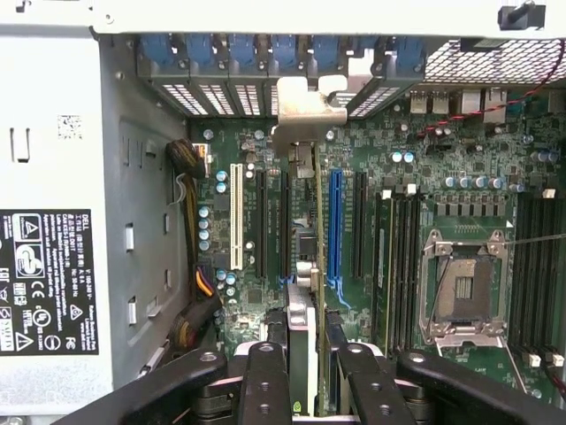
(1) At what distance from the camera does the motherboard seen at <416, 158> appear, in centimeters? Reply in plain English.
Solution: In camera coordinates, the motherboard seen at <416, 158> has a depth of 29.2 cm.
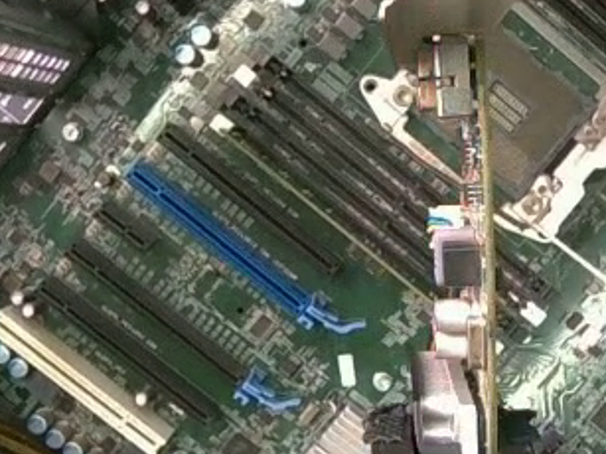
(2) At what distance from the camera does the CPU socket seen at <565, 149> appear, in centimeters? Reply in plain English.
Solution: In camera coordinates, the CPU socket seen at <565, 149> has a depth of 30.8 cm.
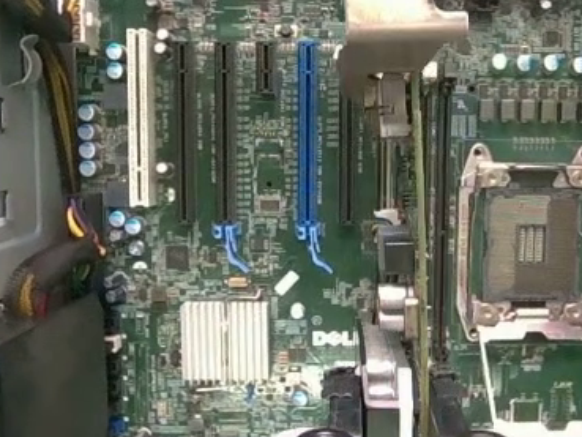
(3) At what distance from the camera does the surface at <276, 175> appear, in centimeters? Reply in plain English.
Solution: In camera coordinates, the surface at <276, 175> has a depth of 31.6 cm.
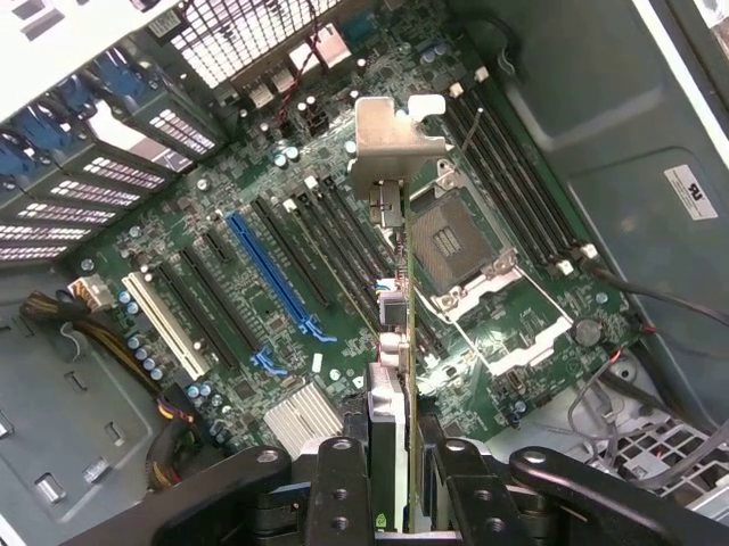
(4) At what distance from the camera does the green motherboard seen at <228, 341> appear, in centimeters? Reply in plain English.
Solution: In camera coordinates, the green motherboard seen at <228, 341> has a depth of 32.2 cm.
